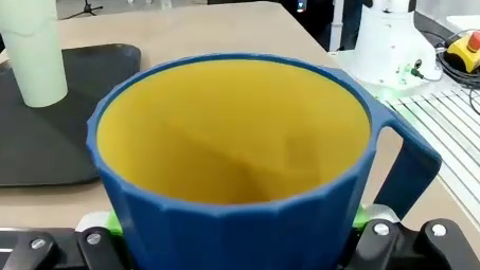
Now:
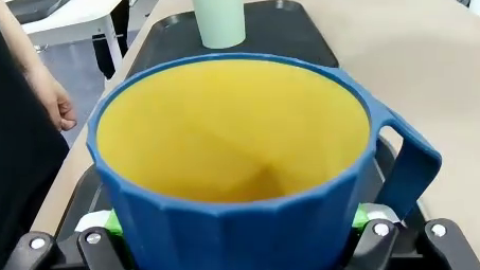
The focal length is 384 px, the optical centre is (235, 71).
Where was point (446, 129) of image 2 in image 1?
hidden
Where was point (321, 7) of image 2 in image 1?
[166, 54]
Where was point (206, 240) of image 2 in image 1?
on the gripper
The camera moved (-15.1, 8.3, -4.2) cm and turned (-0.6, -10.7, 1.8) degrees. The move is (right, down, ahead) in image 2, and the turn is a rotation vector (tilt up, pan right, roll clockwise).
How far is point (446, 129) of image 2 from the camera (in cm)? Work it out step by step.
Match in image 1: hidden, so can't triangulate
Depth by eye ≈ 31.5 cm
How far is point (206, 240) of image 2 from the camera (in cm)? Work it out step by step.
Match in image 1: it moves with the camera, so can't triangulate
Depth by eye ≈ 7.2 cm
